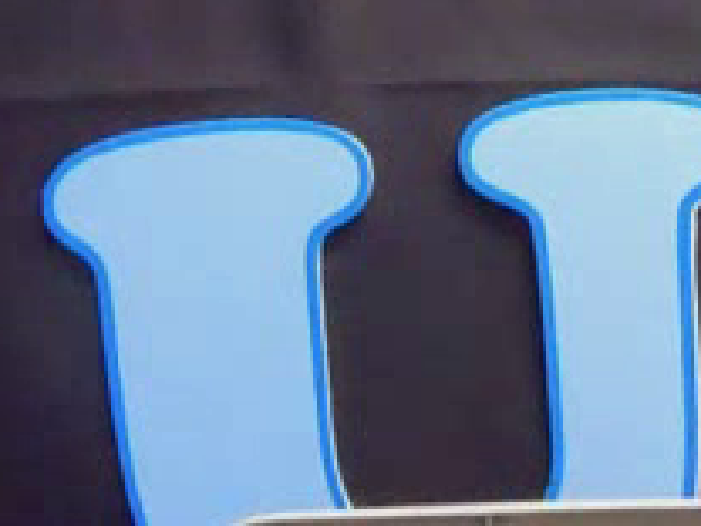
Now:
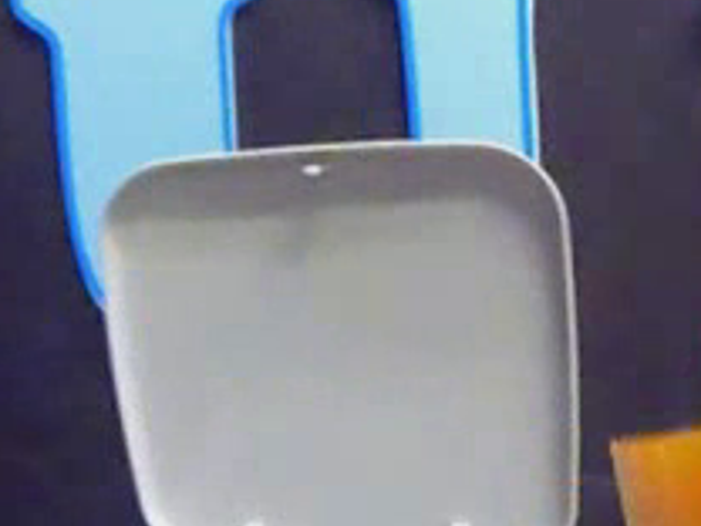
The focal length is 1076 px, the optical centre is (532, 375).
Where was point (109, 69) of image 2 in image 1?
[171, 303]
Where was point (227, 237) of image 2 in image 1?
out of view
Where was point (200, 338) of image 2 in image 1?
out of view
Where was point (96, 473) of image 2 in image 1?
out of view
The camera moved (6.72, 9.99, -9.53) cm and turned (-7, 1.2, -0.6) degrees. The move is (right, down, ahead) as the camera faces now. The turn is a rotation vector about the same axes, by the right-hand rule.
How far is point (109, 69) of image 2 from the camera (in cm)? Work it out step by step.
Match in image 1: (171, 303)
Lens distortion: too large to triangulate
Depth by eye ~ 58.9 cm
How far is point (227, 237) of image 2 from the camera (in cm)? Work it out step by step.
Match in image 1: out of view, so can't triangulate
Depth by eye ~ 41.4 cm
